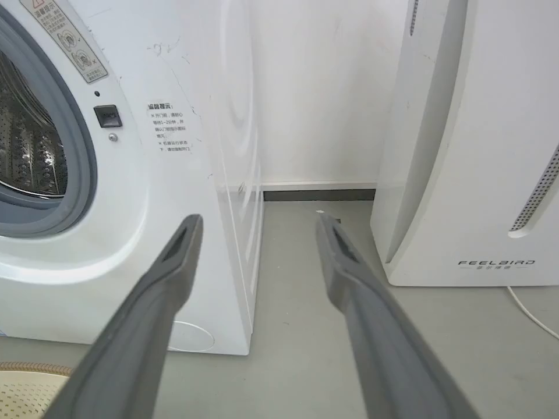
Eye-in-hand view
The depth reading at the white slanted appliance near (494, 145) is 422mm.
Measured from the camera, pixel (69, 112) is 265mm away.
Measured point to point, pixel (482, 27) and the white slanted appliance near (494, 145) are 161mm apart.
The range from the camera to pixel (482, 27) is 341mm.
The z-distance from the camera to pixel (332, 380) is 520mm.
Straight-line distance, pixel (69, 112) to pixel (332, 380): 566mm.
